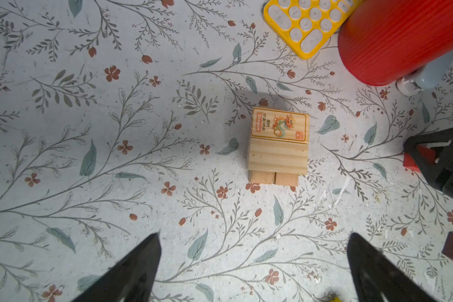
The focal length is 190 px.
How wide do my fingers need to spread to hold the wood block tower?
a. 109 millimetres
b. 60 millimetres
Answer: b
Which of the pale wood block seen at (285,179) or the yellow calculator is the shorter distance from the camera?
a. the pale wood block
b. the yellow calculator
Answer: a
